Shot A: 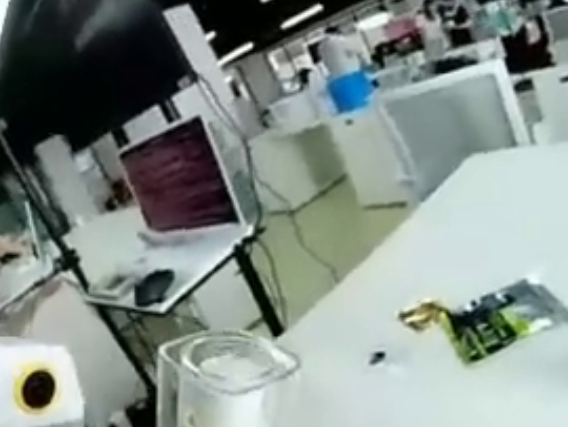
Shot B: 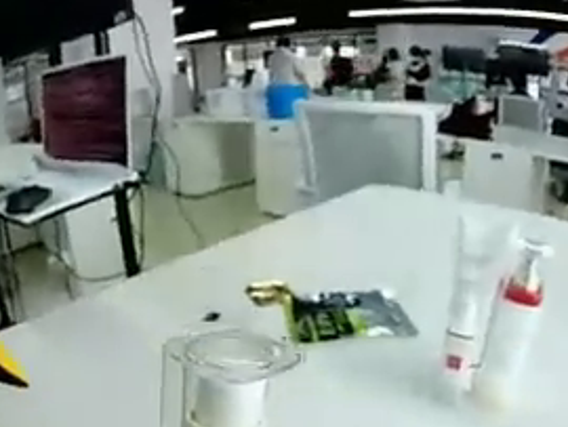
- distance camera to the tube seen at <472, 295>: 38cm.
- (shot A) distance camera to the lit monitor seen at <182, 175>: 89cm.
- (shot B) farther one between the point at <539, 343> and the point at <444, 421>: The point at <539, 343>.
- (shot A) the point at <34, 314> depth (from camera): 158cm.
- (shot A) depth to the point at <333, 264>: 270cm.
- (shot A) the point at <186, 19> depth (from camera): 481cm.
